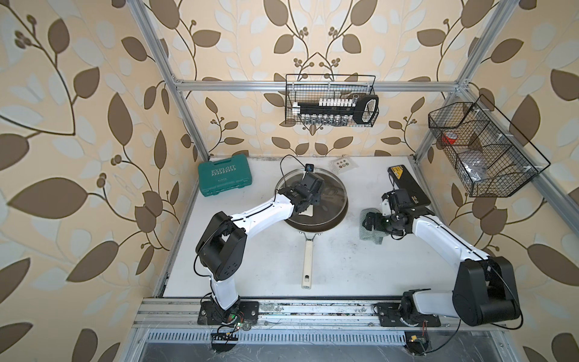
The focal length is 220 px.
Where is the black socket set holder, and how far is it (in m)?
(363, 109), 0.851 m
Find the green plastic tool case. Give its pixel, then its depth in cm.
(218, 175), 108.5 cm
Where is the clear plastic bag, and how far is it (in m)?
(476, 169), 0.739 m
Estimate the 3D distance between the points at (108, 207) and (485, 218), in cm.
126.5
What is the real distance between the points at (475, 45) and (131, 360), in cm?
157.5
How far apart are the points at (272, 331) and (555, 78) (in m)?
1.107
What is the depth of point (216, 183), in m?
1.057
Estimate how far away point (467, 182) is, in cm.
65.2
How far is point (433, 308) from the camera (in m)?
0.574
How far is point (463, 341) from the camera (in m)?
0.703
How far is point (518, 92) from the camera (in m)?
0.701
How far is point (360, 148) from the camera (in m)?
1.221
